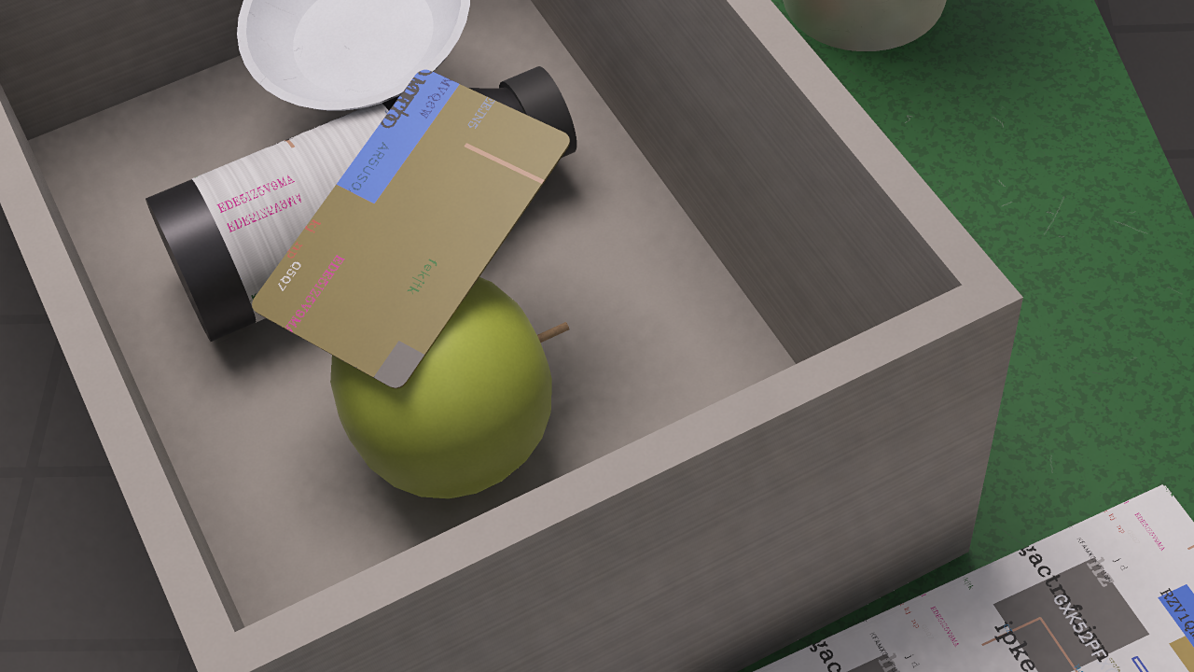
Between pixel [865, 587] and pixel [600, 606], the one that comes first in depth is pixel [600, 606].
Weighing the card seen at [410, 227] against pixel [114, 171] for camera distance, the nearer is the card seen at [410, 227].
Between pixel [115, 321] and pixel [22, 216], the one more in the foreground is pixel [22, 216].
